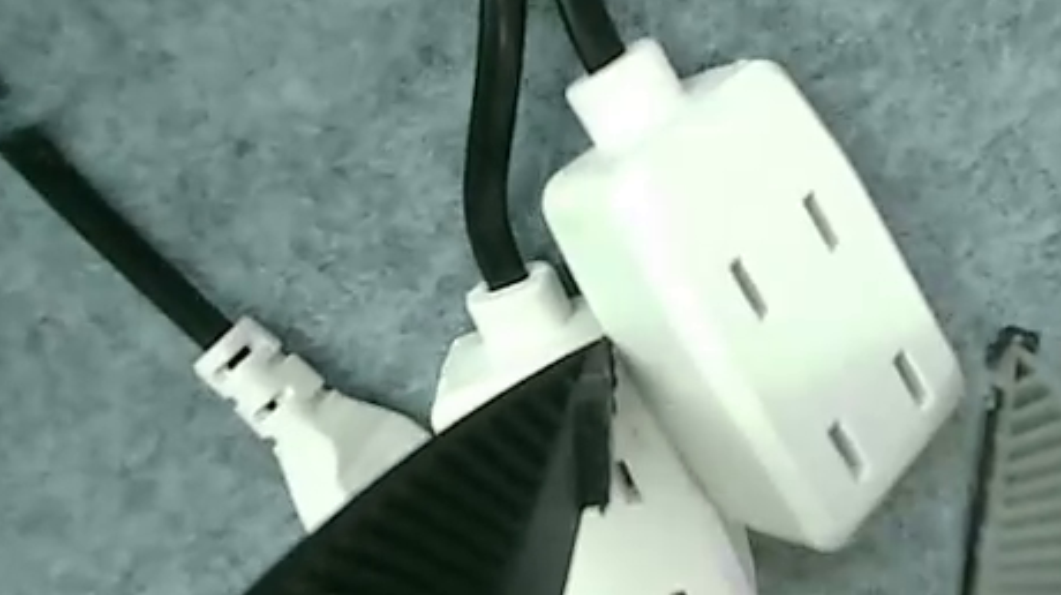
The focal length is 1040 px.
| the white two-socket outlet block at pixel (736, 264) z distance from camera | 10 cm |
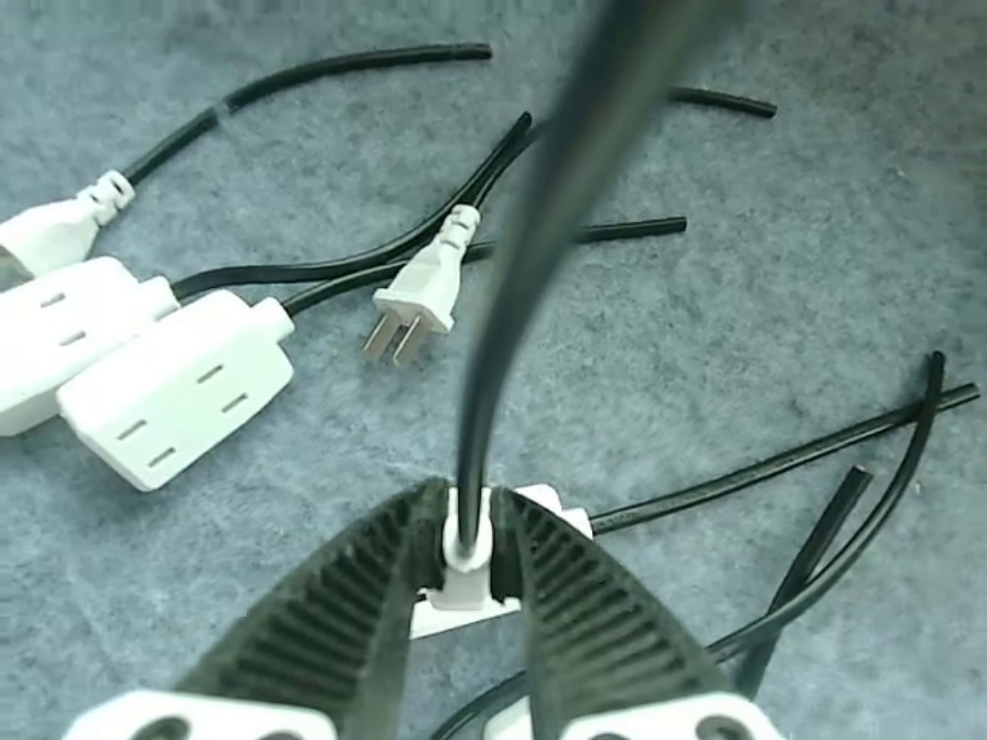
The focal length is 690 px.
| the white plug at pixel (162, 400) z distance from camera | 17 cm |
